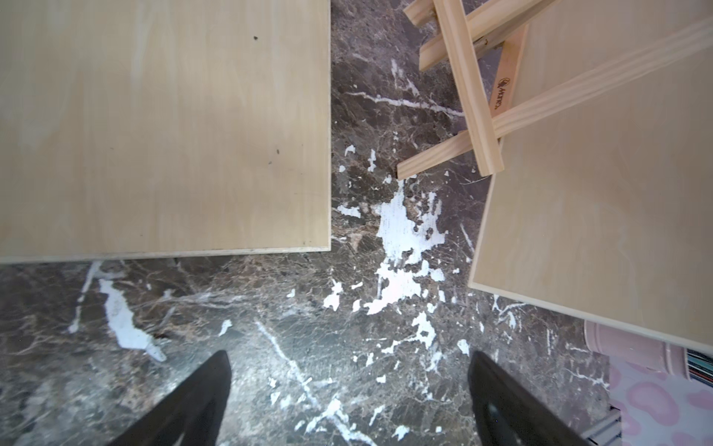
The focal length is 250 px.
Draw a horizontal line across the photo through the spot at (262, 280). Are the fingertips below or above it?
below

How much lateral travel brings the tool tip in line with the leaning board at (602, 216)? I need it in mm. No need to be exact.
right: 193 mm

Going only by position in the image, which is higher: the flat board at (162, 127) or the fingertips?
the flat board at (162, 127)

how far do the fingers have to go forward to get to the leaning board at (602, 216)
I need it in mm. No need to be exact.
108 mm

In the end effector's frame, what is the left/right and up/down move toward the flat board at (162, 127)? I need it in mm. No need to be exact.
left: 109 mm and up: 68 mm

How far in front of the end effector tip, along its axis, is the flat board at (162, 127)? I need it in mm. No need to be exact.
91 mm

